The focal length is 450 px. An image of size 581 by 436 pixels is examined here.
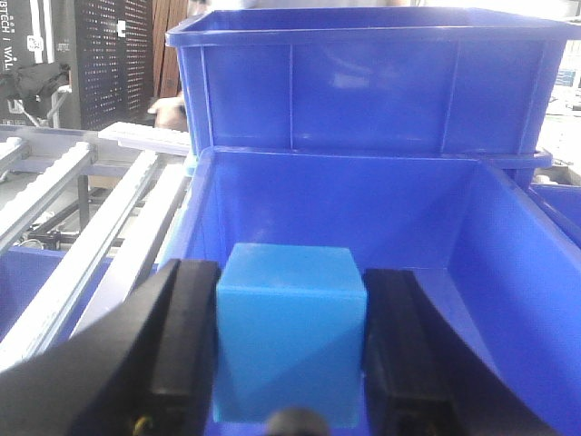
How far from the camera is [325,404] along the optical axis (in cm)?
11.1

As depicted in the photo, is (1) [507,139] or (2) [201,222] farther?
(1) [507,139]

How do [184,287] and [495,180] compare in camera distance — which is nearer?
[184,287]

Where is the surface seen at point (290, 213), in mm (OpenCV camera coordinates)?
(17, 22, 570)

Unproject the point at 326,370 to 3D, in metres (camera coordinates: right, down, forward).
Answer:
(0.012, 0.042, 0.109)

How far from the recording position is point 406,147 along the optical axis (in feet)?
1.846

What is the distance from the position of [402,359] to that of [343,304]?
24 millimetres

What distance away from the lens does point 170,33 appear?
48.9 cm

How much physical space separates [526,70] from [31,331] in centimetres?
63.8

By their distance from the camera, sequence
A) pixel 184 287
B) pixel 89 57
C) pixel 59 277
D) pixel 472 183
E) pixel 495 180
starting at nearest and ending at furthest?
pixel 184 287
pixel 495 180
pixel 472 183
pixel 59 277
pixel 89 57

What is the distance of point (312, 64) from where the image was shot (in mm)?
513

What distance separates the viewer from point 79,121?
6.738ft

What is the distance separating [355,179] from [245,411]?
0.453m

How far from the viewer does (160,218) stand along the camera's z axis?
27.14 inches

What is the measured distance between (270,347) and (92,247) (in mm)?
619

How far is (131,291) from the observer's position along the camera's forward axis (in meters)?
0.543

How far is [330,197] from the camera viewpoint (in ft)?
1.837

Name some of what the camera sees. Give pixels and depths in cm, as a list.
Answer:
- blue block (291,331): 10.7 cm
- large blue bin (508,272): 46.8 cm
